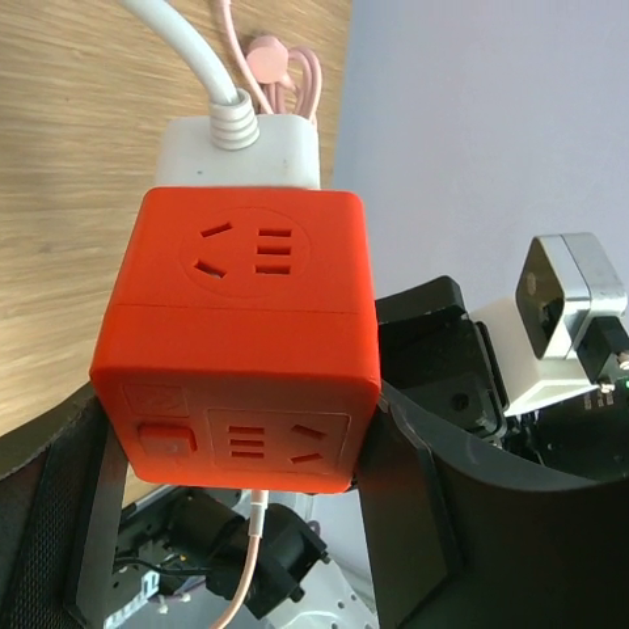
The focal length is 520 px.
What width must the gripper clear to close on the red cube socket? 57 millimetres.
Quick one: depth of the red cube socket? 101 millimetres.
